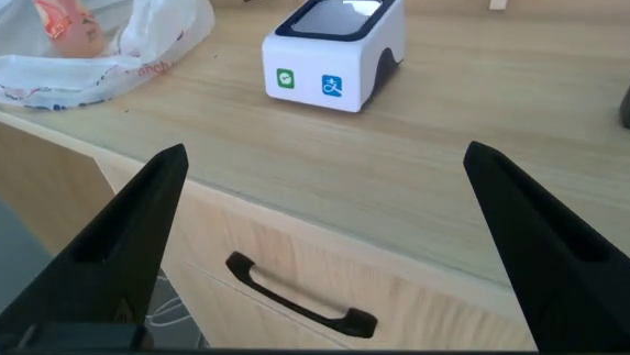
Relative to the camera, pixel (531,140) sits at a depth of 24.1 centimetres.
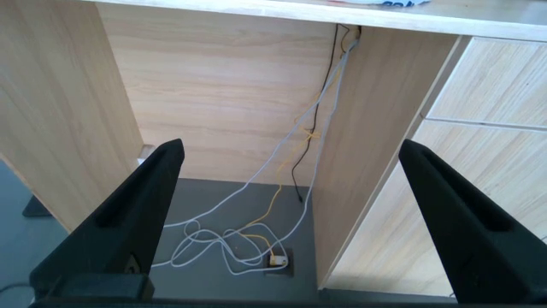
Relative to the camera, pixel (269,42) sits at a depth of 74.7 centimetres.
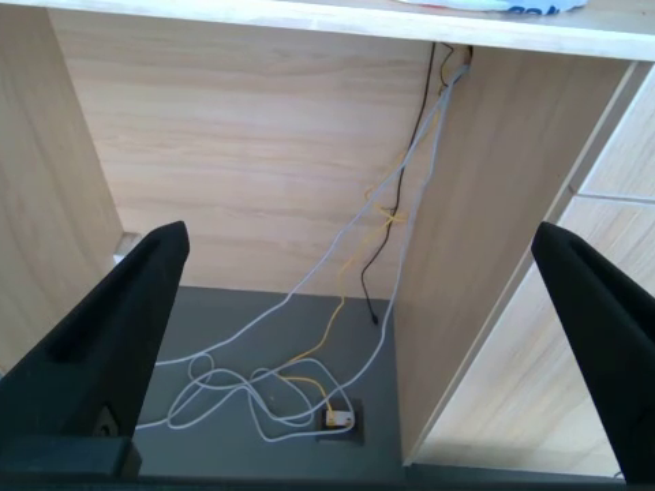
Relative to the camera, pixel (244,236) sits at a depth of 105.0 centimetres.
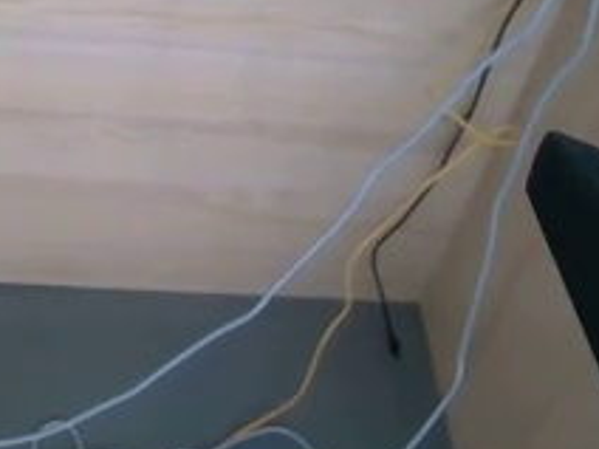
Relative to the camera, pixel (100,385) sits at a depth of 107.8 centimetres.
